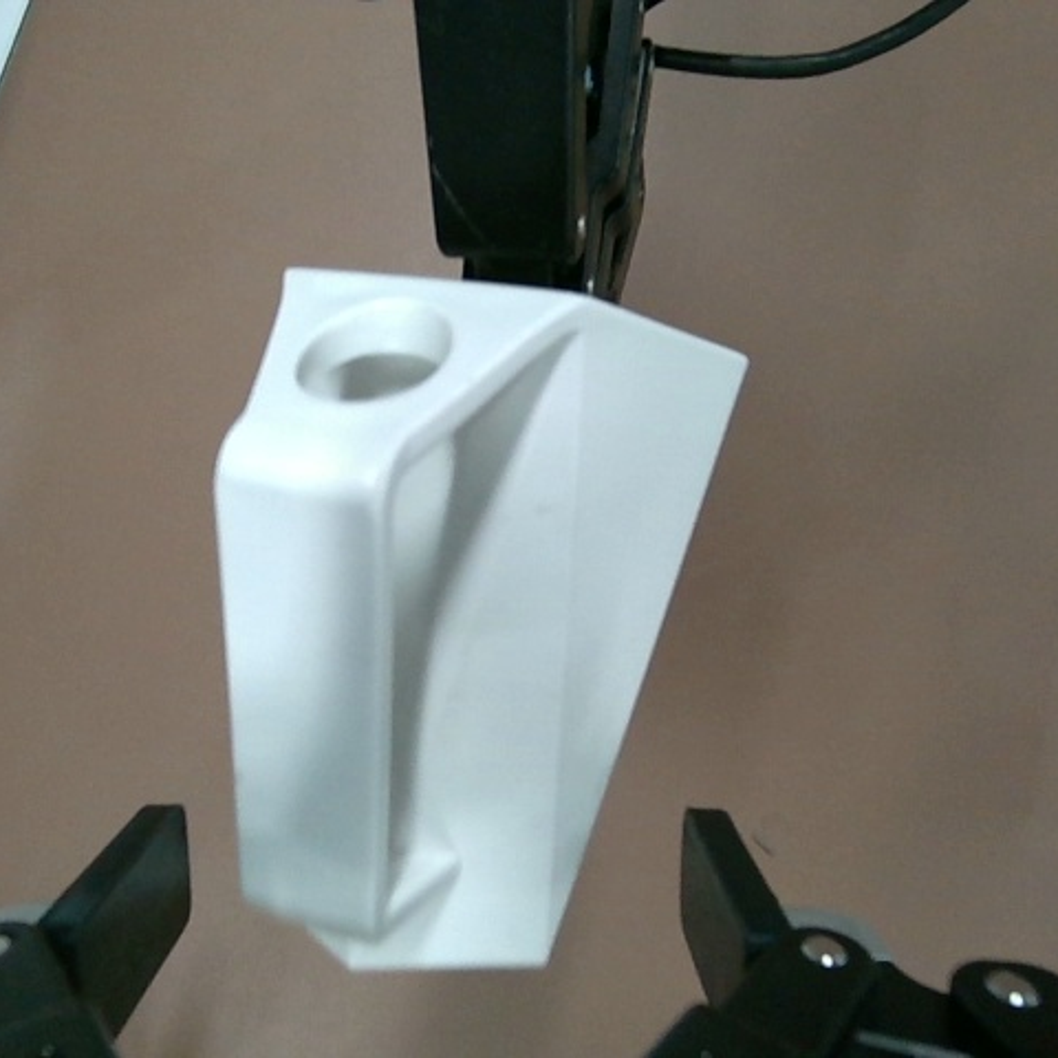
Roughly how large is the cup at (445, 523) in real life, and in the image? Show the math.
Physical span ≈ 14.2 cm
Edges: (310, 931), (524, 289)
Span in pixels = √((524 − 310)² + (931 − 289)²) = 677 px
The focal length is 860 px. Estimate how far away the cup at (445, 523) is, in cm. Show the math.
Depth = focal length × physical span ÷ span in pixels = 860 × 14.2 ÷ 677 = 18.0 cm
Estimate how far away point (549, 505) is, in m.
0.181
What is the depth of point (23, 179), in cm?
62.3
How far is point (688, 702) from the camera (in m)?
0.586
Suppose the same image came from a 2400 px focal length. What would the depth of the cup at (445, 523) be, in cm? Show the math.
Depth = focal length × physical span ÷ span in pixels = 2400 × 14.2 ÷ 677 = 50.3 cm
